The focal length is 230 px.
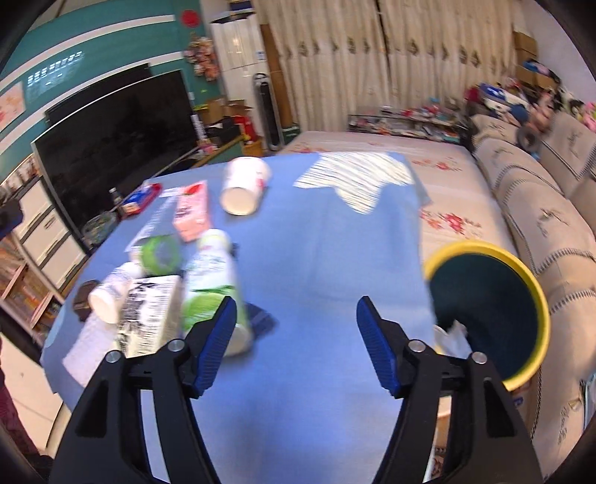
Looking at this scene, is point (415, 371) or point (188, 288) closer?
point (415, 371)

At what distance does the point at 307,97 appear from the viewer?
7.553ft

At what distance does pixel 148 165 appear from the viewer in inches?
58.45

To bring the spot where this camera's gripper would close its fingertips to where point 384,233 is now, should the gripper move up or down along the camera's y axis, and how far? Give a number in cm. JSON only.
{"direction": "up", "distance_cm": 4.9}

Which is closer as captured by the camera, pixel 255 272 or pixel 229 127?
pixel 255 272

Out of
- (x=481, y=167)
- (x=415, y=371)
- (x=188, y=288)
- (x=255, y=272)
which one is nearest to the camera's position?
(x=415, y=371)

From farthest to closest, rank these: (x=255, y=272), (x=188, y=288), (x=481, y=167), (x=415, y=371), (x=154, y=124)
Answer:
(x=154, y=124), (x=481, y=167), (x=255, y=272), (x=188, y=288), (x=415, y=371)

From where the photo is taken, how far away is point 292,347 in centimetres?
18.1

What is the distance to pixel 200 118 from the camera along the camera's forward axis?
175.2 centimetres

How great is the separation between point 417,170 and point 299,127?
5.629ft

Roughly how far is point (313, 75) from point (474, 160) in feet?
6.241

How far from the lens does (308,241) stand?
10.74 inches

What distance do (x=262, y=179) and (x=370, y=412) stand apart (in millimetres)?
332

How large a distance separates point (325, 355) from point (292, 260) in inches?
4.49

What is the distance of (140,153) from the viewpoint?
1393mm

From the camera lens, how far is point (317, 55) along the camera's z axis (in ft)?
6.204

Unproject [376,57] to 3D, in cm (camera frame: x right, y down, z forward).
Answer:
(86.4, -200.4, 173.6)

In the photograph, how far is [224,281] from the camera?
0.183m

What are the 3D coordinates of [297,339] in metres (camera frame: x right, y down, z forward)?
(0.001, 0.083, 0.187)

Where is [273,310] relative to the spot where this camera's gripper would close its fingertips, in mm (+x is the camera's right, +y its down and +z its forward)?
(-22, 27, 83)

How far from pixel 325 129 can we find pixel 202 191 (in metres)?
2.539

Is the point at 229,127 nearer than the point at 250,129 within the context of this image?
Yes

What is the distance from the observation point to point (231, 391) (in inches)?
6.20

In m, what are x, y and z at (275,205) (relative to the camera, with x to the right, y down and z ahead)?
(-0.030, -0.057, 0.340)

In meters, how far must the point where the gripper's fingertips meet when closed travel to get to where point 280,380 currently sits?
0.082

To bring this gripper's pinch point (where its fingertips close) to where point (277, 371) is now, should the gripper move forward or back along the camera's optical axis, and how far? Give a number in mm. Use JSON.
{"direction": "forward", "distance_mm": 38}

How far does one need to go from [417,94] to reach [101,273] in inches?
113.27
